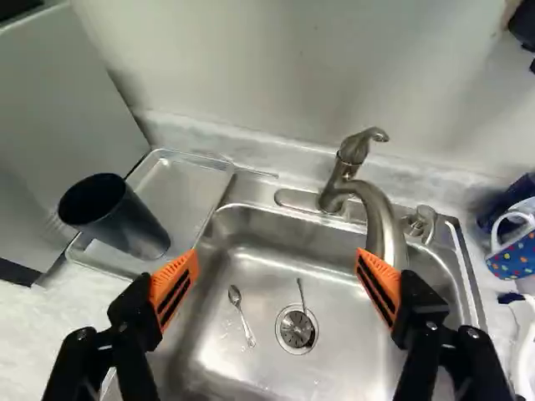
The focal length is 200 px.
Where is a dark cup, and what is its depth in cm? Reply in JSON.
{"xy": [121, 219], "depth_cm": 27.7}
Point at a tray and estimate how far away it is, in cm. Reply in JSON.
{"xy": [188, 188], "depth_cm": 49.9}
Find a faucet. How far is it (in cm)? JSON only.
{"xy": [380, 220], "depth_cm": 22.9}
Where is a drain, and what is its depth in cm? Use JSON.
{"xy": [297, 328], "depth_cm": 52.8}
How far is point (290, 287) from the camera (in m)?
0.575
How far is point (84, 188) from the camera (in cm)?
28.9
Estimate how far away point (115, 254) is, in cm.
40.1
